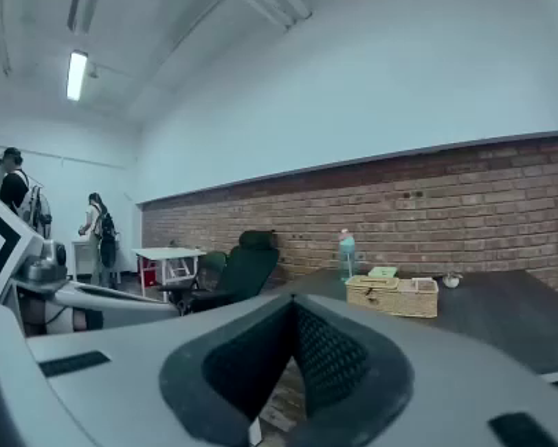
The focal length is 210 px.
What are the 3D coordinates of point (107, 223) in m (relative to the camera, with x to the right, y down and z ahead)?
(-2.336, 0.063, 2.449)

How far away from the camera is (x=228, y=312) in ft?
0.31

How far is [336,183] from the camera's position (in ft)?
4.36

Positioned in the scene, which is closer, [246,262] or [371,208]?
[371,208]

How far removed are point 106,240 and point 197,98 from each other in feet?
7.17

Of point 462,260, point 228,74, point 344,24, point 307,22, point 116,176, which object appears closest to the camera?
point 462,260

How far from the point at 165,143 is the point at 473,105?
3.56 m

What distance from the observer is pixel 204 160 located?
83.12 inches

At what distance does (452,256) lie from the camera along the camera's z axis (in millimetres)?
898

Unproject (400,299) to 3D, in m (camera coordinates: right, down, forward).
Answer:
(0.388, 0.257, 0.601)

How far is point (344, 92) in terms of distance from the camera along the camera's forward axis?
1113mm

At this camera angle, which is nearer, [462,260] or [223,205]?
[462,260]

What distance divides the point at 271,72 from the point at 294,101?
18.16 inches

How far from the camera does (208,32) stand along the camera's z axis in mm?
1729

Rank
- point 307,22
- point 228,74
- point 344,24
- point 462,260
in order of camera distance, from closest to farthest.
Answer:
point 462,260 → point 344,24 → point 307,22 → point 228,74

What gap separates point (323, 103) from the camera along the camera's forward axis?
1.21m

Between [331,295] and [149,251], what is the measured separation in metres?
2.13

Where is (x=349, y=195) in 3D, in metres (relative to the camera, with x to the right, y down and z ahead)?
(0.454, -0.172, 1.272)

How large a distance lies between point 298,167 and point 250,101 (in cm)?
86.5

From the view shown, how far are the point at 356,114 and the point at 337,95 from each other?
210 mm

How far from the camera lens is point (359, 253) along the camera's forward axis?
124.0 cm

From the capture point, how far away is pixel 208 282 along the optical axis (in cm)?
216.0

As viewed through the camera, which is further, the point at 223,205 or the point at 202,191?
the point at 202,191
